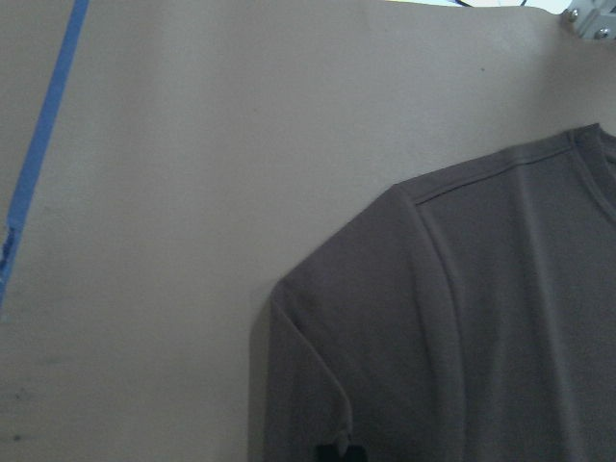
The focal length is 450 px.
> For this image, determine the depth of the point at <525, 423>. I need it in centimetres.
Looks like 21.8 cm.
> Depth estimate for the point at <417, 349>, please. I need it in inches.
9.0 in or so.
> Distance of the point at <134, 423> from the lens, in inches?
It's 7.8 in away.
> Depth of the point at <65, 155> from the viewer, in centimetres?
Close to 25.4 cm.
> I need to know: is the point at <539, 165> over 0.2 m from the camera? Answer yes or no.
Yes
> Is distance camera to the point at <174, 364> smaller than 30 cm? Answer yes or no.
Yes
